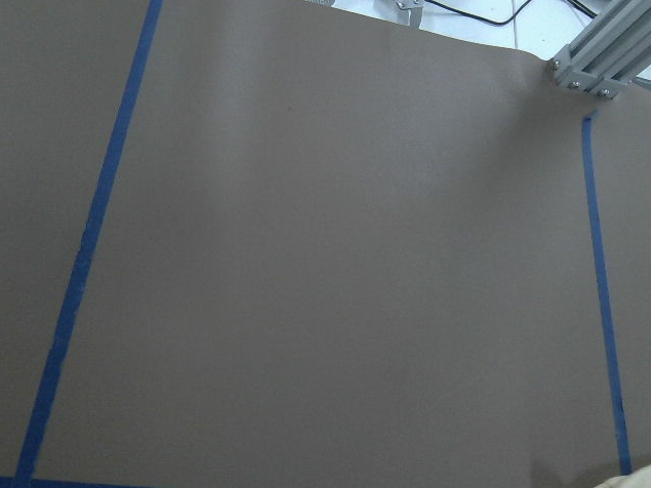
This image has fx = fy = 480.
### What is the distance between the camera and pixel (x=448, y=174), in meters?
About 0.397 meters.

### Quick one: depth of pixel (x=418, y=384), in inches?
About 13.1 inches.

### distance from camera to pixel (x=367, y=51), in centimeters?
About 42.0 centimeters.

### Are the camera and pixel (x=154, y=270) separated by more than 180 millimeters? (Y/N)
Y.

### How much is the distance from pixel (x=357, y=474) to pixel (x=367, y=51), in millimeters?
About 337 millimeters.

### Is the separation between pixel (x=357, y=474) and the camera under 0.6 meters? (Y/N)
Y.

